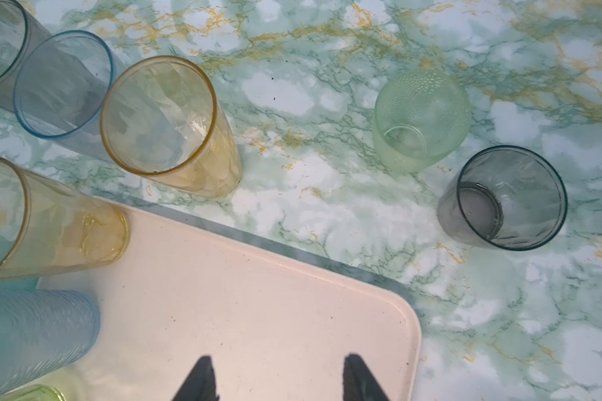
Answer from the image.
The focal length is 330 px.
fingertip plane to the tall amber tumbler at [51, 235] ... 14cm
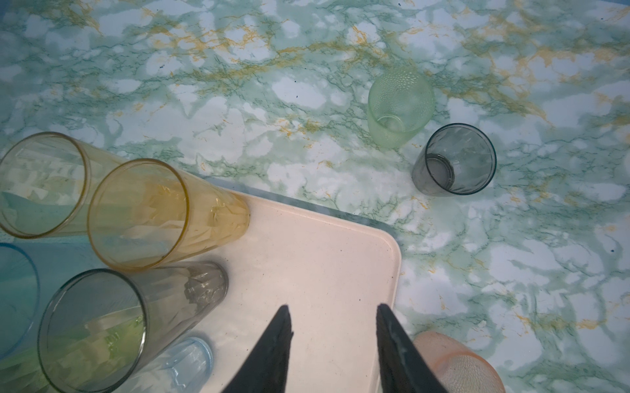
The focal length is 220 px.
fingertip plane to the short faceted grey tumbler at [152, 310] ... 5cm
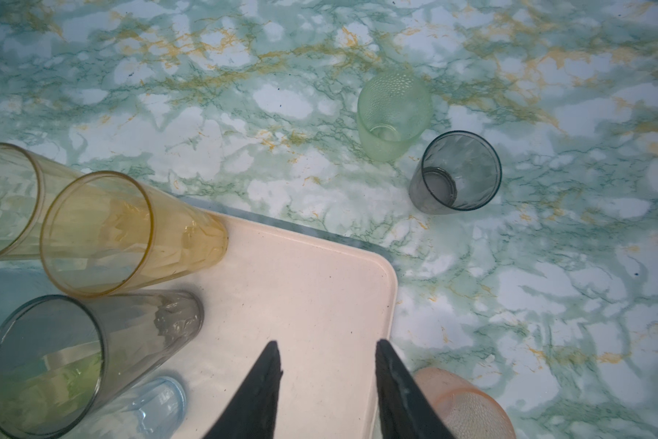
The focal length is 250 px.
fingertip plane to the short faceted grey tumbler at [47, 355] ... 5cm
